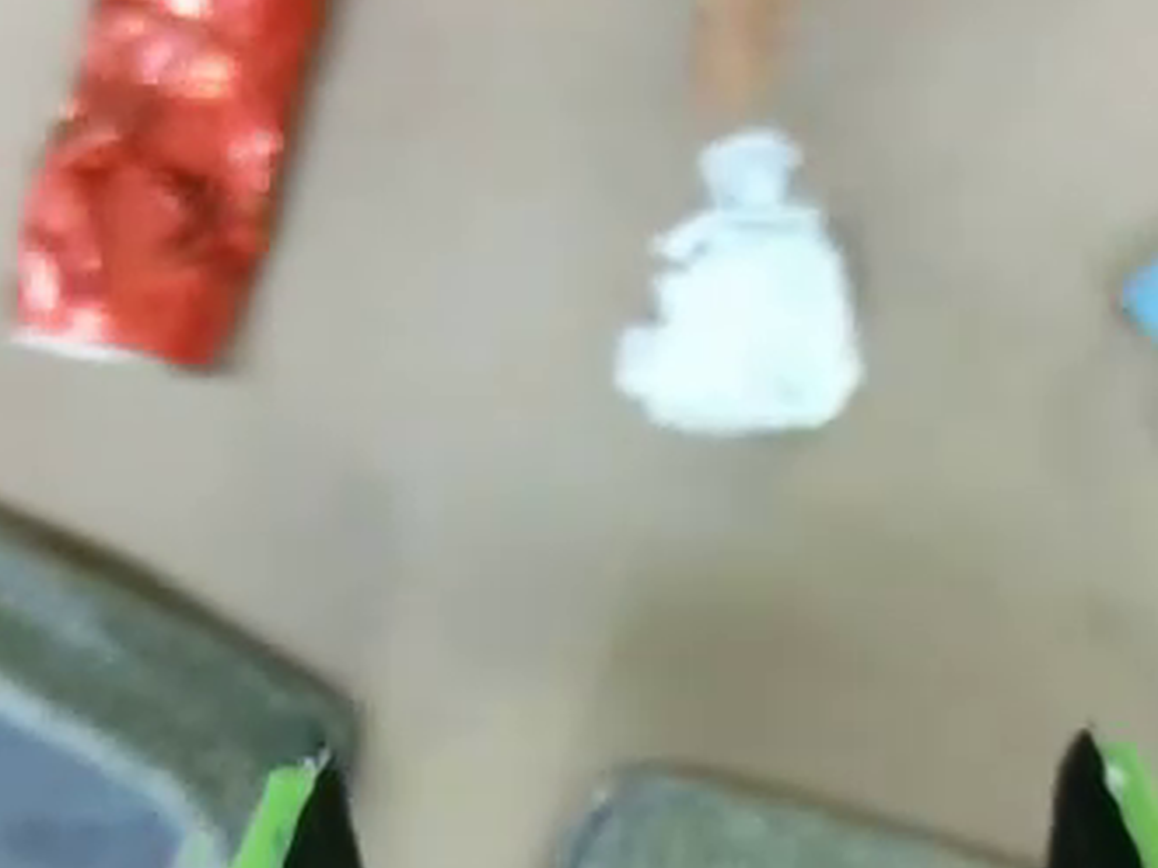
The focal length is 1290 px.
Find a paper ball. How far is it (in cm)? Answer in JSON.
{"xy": [743, 313], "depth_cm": 27.7}
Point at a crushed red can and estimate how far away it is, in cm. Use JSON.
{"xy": [176, 106], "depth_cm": 28.5}
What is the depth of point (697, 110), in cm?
31.0
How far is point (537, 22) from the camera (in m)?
0.31
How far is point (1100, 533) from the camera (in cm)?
30.5
